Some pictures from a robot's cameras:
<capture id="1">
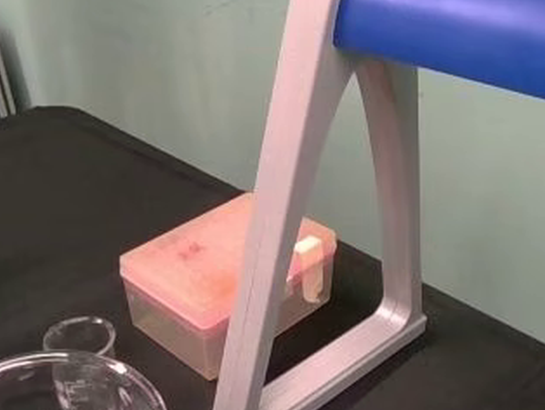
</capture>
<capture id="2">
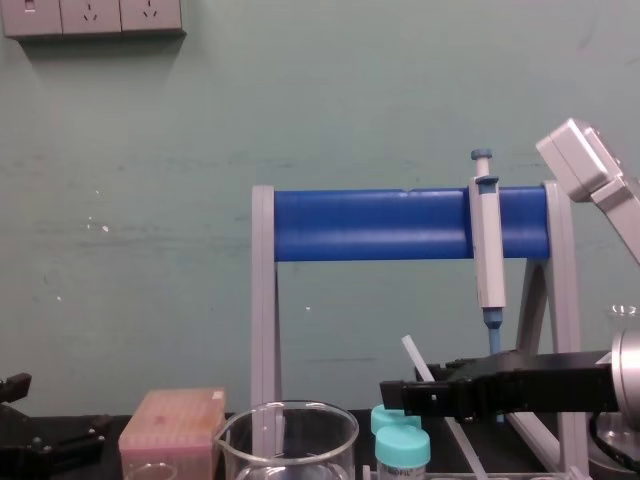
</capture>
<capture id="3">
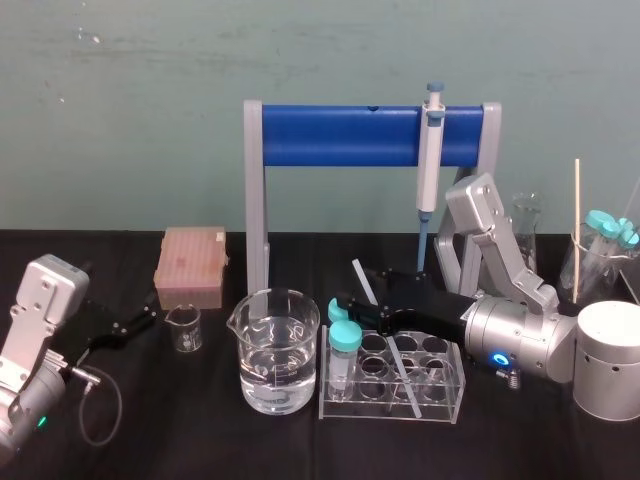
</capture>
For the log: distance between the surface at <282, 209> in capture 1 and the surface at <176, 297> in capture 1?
around 121mm
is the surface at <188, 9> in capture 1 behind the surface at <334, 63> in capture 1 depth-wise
yep
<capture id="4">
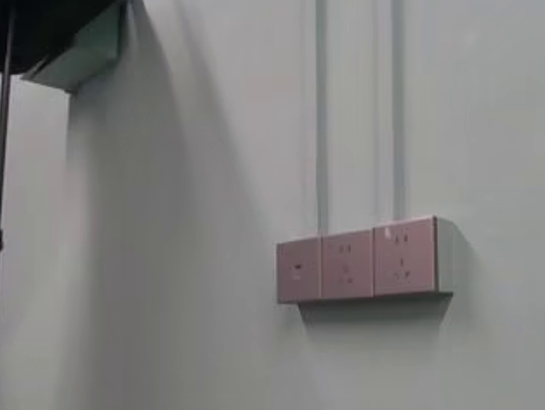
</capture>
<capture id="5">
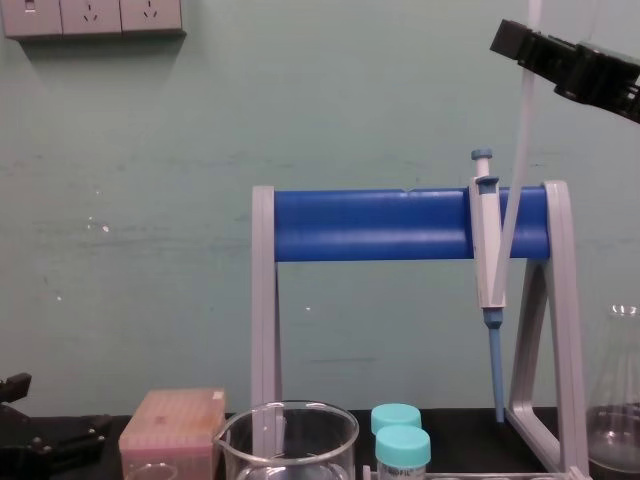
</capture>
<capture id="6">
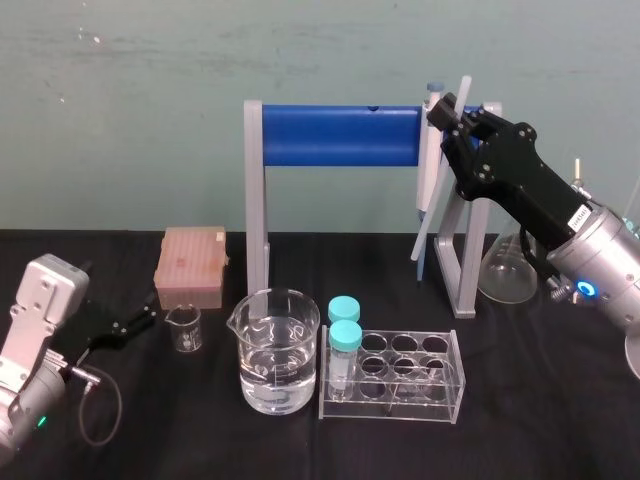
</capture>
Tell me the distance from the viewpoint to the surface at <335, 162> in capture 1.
around 907mm
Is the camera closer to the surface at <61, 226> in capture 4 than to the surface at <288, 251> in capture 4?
nope
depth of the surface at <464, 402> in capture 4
around 761mm
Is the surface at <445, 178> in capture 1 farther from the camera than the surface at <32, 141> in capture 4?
nope
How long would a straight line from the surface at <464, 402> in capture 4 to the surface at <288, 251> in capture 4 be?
around 313mm
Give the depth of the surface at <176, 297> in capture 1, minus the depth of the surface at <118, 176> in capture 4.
-1037mm
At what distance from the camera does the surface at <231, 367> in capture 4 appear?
around 1067mm
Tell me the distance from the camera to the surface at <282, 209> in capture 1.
around 295mm
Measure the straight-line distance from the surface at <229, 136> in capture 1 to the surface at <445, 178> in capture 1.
around 389mm
